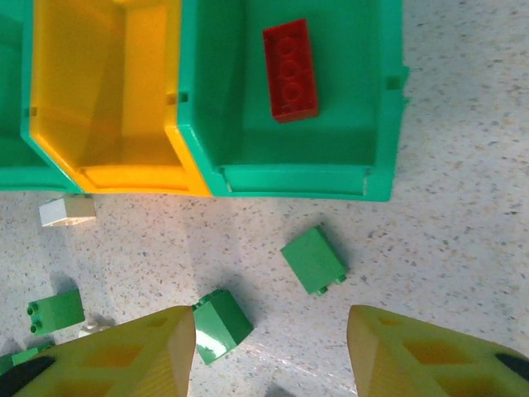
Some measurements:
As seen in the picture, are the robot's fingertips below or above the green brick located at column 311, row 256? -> Below.
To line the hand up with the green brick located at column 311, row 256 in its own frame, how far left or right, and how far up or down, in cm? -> 3.0cm to the right, then 6.3cm down.
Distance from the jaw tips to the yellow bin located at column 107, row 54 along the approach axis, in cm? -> 23.3cm.
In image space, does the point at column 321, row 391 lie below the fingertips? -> Yes.
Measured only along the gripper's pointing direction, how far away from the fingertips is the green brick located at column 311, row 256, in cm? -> 11.9cm.
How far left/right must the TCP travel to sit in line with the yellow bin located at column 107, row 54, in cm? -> 13.8cm to the left.
